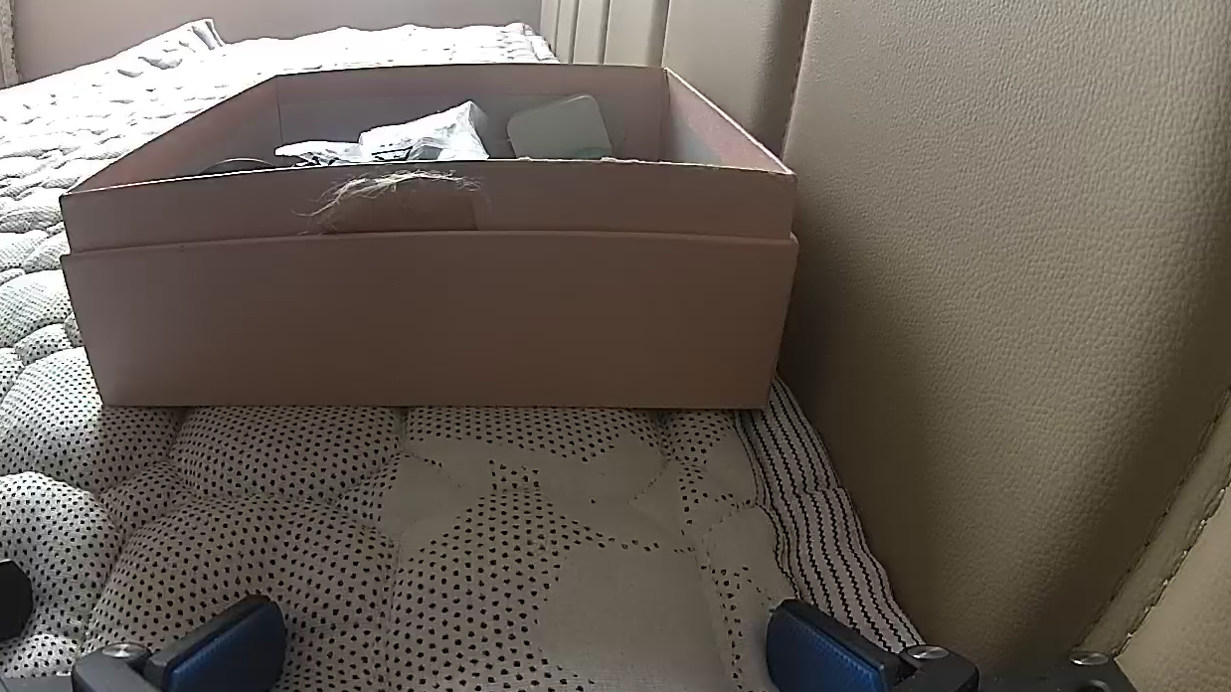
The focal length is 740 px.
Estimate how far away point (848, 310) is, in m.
0.178
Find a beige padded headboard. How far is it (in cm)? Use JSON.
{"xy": [1009, 208], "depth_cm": 11.2}
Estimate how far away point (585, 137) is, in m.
0.336
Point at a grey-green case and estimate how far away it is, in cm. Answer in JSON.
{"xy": [558, 122], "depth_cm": 33.3}
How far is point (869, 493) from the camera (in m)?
0.165
